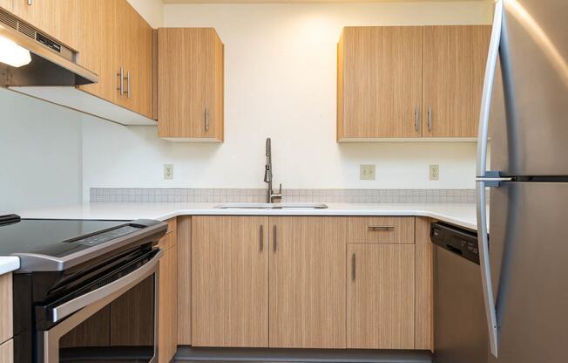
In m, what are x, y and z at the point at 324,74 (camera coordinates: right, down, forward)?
(0.29, -0.77, 2.51)

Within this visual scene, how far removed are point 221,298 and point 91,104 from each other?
50.1 inches

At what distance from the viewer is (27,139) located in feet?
6.28

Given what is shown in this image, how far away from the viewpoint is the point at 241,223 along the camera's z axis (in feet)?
6.41

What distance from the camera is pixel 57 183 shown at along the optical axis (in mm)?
2238

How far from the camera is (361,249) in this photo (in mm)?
1938

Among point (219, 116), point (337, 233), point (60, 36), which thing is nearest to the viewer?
point (60, 36)

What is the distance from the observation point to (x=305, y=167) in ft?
8.27

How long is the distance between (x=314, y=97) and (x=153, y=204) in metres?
1.34

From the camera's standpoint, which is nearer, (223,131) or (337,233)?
(337,233)

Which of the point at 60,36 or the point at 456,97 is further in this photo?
the point at 456,97

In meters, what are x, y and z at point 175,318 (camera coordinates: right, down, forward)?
(-0.60, 0.76, 1.94)

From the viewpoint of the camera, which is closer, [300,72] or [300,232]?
[300,232]

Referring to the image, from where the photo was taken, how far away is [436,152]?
2.50 m

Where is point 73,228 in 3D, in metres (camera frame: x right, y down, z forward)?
(-0.76, 0.17, 1.25)

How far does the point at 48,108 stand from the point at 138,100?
58 cm

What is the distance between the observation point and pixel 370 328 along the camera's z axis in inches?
76.1

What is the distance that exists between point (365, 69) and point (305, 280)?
1343mm

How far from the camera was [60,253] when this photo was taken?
0.84m

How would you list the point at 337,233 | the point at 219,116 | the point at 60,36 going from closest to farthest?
the point at 60,36 → the point at 337,233 → the point at 219,116

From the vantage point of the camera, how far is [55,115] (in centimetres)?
221

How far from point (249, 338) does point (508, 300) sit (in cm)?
145

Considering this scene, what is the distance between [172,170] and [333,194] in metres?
1.18
